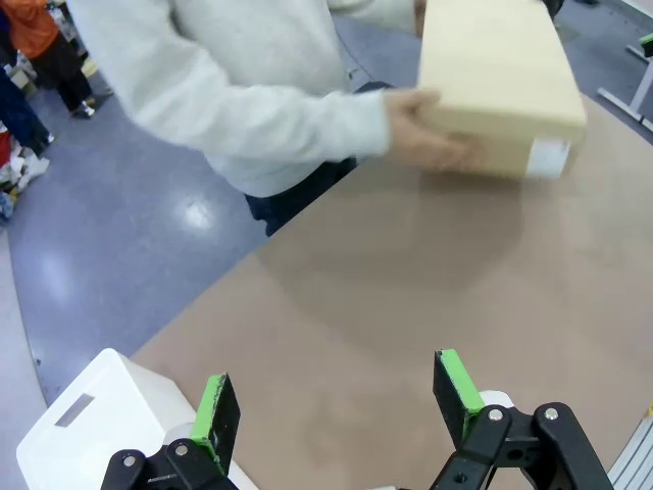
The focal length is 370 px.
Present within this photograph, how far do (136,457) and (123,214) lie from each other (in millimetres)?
2213

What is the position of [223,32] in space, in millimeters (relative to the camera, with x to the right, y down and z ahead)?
(-133, -283, 410)

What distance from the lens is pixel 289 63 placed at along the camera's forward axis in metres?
0.50

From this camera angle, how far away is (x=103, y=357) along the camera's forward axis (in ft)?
1.17

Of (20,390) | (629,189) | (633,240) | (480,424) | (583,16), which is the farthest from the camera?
(583,16)

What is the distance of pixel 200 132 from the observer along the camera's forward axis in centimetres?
39.6

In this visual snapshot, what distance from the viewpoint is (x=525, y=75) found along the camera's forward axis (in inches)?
15.47

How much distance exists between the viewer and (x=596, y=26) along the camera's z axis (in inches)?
79.70

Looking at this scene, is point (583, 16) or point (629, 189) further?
point (583, 16)

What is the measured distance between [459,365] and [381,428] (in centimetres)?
34.5

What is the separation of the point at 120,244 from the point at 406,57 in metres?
2.01

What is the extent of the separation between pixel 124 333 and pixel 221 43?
64.35 inches

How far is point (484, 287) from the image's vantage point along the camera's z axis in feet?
1.56

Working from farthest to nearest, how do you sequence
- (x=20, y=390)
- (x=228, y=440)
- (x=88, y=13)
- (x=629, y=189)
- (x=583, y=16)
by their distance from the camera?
(x=583, y=16) > (x=20, y=390) > (x=629, y=189) > (x=88, y=13) > (x=228, y=440)

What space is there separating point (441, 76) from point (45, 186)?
3048 millimetres

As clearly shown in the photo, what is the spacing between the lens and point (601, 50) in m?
1.87

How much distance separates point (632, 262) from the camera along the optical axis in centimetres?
44.4

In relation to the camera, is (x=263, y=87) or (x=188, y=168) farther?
(x=188, y=168)

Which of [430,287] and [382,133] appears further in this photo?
[430,287]

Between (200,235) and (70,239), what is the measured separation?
40.07 inches

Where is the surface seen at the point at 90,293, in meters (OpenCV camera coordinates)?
(-1.321, 0.238, 1.773)

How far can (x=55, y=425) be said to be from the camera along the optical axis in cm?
35.2

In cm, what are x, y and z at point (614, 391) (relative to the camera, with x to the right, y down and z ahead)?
(39.7, 19.4, 37.4)
